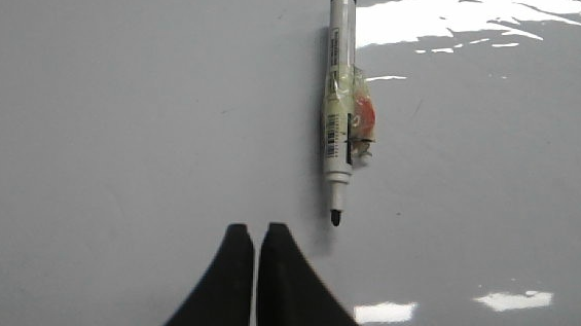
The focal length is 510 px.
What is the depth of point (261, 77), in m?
0.310
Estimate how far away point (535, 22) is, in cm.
30.6
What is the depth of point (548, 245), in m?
0.262
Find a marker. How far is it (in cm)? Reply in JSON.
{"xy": [339, 98], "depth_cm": 27.4}
